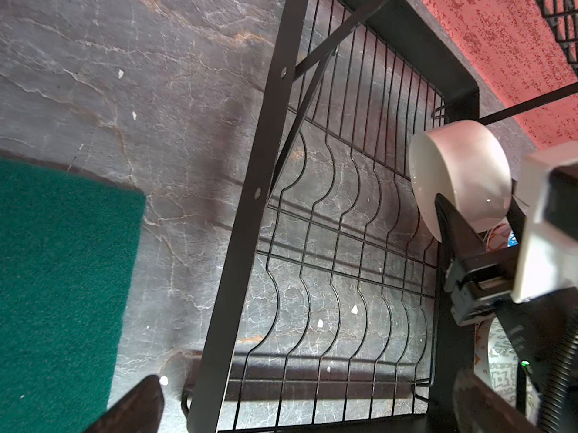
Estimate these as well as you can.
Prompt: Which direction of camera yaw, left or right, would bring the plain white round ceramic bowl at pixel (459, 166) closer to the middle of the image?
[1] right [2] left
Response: 1

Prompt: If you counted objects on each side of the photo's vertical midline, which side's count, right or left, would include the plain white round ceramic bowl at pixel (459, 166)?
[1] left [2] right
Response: 2

